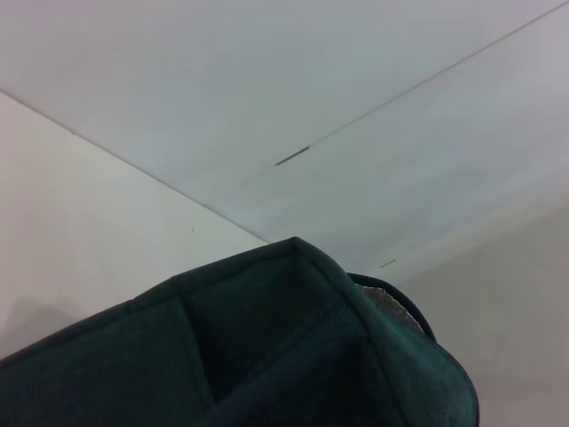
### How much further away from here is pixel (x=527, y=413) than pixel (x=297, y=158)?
79.7 centimeters

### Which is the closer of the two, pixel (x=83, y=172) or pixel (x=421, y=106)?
Pixel (x=83, y=172)

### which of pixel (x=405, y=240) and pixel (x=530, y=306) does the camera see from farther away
Pixel (x=530, y=306)

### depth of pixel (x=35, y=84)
39.9 centimeters

